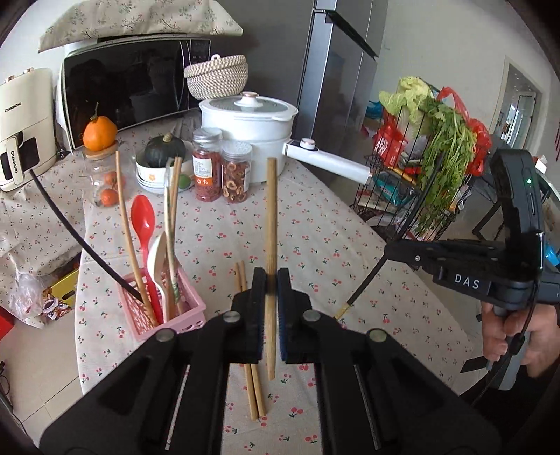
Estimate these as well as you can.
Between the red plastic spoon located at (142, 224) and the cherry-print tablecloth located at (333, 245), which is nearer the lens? the red plastic spoon
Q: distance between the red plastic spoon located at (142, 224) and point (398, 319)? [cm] roughly 37.6 centimetres
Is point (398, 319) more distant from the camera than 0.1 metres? yes
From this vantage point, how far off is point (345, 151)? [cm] roughly 115.4 centimetres
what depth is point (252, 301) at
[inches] roughly 3.3 inches
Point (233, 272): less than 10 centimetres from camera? no
